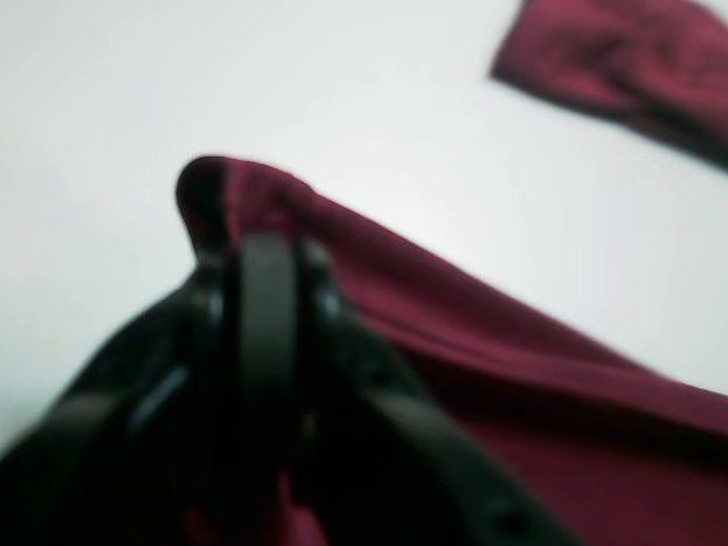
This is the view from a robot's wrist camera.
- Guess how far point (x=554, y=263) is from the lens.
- 24.7cm.
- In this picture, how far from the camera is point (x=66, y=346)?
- 18.2cm.
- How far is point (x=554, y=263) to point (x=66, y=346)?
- 17.3cm.
